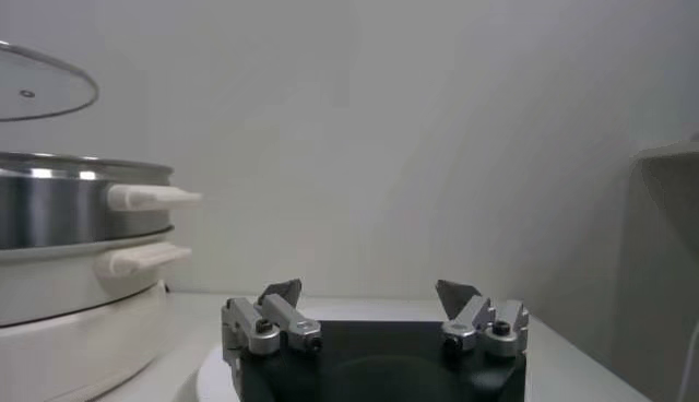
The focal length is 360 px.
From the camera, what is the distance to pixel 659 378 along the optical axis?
0.72m

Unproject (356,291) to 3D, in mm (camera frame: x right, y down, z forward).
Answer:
(6, 170, 687)

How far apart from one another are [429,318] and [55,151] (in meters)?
0.76

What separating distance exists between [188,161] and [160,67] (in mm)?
181

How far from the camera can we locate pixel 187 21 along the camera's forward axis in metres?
0.66

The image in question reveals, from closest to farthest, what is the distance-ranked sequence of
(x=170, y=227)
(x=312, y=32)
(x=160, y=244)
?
1. (x=160, y=244)
2. (x=170, y=227)
3. (x=312, y=32)

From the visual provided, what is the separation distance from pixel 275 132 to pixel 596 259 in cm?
67.2

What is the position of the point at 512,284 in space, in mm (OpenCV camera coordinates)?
(312, 161, 699)

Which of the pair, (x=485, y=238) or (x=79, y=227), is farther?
(x=485, y=238)

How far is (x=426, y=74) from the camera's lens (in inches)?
26.17

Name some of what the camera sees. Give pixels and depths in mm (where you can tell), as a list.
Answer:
- cover (38, 93)
- steamer (66, 209): 293 mm

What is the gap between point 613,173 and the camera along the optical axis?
69.0 centimetres

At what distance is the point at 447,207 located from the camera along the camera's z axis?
0.68 metres

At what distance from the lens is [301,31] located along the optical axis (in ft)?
2.15

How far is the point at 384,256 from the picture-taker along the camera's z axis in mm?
687

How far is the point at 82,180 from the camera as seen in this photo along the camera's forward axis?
11.93 inches

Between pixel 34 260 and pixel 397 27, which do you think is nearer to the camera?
pixel 34 260

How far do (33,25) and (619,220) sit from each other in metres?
1.18
